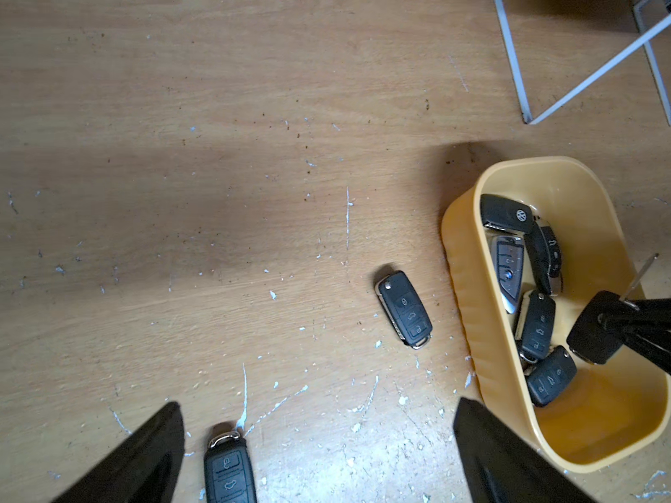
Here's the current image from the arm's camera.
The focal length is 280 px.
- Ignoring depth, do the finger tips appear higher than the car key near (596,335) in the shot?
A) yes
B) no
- B
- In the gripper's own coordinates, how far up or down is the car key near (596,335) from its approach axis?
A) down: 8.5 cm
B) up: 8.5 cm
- A
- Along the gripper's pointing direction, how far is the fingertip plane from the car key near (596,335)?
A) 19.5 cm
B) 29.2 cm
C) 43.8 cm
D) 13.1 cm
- D
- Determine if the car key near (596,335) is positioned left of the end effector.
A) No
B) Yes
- A
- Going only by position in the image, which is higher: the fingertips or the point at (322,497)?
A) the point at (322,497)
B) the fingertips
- B
